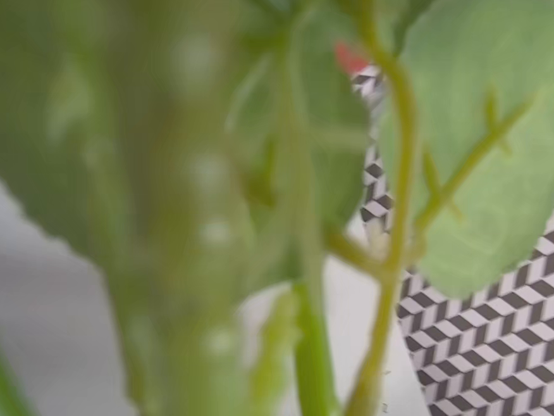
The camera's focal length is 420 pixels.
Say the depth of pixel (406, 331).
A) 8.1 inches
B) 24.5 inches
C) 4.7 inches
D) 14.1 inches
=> B)
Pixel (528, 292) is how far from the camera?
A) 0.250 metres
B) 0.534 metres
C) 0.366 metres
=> B)
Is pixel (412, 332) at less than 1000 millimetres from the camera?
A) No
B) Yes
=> B)
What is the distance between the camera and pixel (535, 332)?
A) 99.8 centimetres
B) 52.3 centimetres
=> B)
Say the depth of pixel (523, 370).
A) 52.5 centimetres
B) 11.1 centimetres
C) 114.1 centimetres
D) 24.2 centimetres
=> A)
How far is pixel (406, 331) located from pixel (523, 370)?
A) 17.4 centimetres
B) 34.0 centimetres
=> A)
